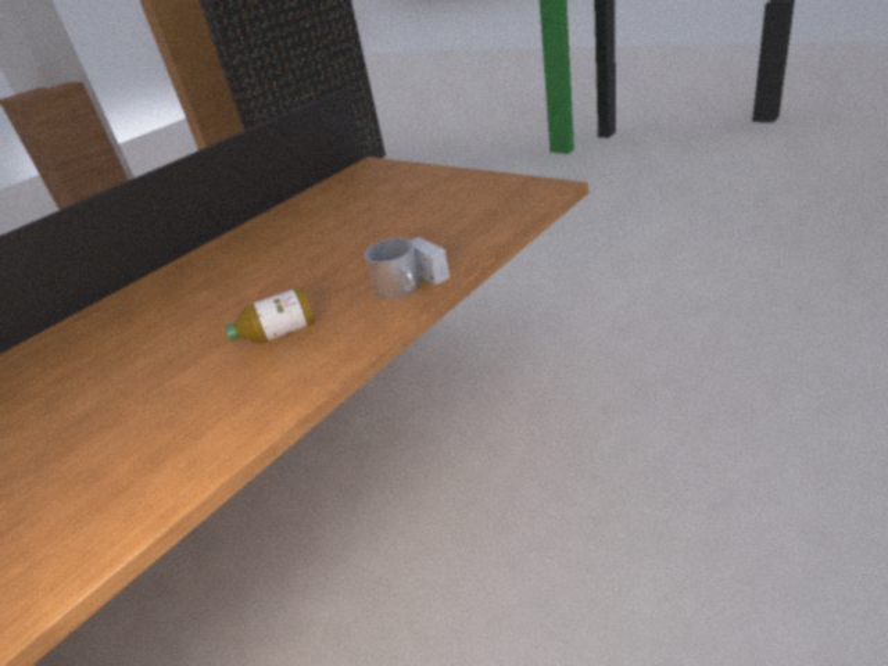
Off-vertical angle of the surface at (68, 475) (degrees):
90
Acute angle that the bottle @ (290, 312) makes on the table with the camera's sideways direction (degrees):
24
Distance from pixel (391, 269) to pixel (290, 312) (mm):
186
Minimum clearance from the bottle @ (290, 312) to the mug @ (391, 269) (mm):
121
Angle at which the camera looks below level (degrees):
34
